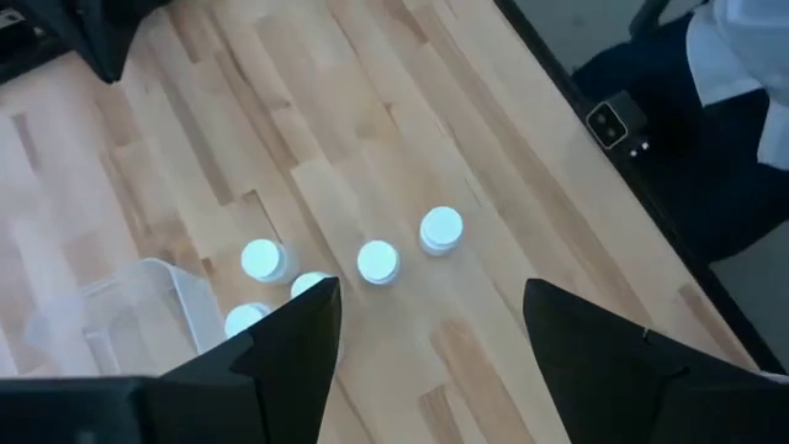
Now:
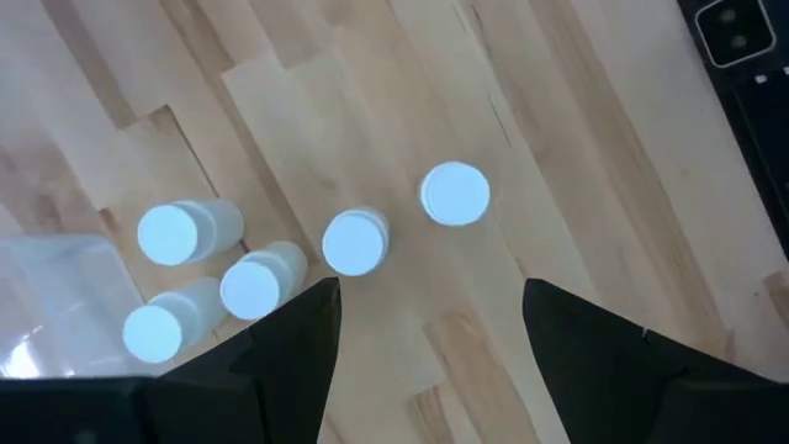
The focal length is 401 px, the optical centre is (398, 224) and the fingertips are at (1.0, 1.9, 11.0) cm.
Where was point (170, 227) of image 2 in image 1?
[263, 252]
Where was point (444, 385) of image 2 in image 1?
[449, 385]
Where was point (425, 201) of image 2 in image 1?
[423, 235]
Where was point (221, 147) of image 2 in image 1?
[287, 214]
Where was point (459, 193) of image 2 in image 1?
[443, 223]
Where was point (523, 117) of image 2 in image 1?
[487, 187]
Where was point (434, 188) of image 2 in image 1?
[428, 221]
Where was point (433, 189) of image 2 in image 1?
[427, 222]
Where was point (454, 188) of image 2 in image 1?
[440, 221]
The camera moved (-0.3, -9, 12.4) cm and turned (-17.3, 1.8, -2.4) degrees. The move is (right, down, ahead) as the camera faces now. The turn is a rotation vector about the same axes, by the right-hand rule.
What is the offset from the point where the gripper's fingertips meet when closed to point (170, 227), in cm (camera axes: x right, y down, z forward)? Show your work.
Same point in image 1: (263, 252)
Lens distortion: small
Without the rotation = (263, 252) rotated by (17.3, -1.8, 2.4) degrees = (246, 123)
Shift in y = 123 - 227 = -104 px
Pixels from centre = 123 - 224 = -101 px
Depth = (focal length * move down - pixels from centre * move ahead) / shift = (401 * (-9) - (-101) * 12.4) / (-104) = (-3609 - (-1252.4)) / (-104) = -2356.6 / (-104) = 22.7 cm
Right of the camera = (x - centre x) * depth / focal length = (170 - 398) * 22.7 / 401 = -12.9 cm
Down from the camera = (y - centre y) * depth / focal length = (227 - 224) * 22.7 / 401 = 0.2 cm
Offset = (right, down, depth) - fingertips = (-12.9, 0.2, 22.7) - (1.0, 1.9, 11.0) = (-13.9, -1.7, 11.7) cm
Between the fingers? no
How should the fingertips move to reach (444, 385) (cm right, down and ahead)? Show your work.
Same point in image 1: (449, 385)
Lens distortion: small
Without the rotation = (449, 385) rotated by (17.3, -1.8, 2.4) degrees = (429, 257)
Shift in y = 257 - 385 = -128 px
Pixels from centre = 257 - 224 = 33 px
Depth = (focal length * move down - pixels from centre * move ahead) / shift = (401 * (-9) - 33 * 12.4) / (-128) = (-3609 - 409.2) / (-128) = -4018.2 / (-128) = 31.4 cm
Right of the camera = (x - centre x) * depth / focal length = (444 - 398) * 31.4 / 401 = 3.6 cm
Down from the camera = (y - centre y) * depth / focal length = (385 - 224) * 31.4 / 401 = 12.6 cm
Offset = (right, down, depth) - fingertips = (3.6, 12.6, 31.4) - (1.0, 1.9, 11.0) = (2.6, 10.7, 20.4) cm
Between the fingers? no
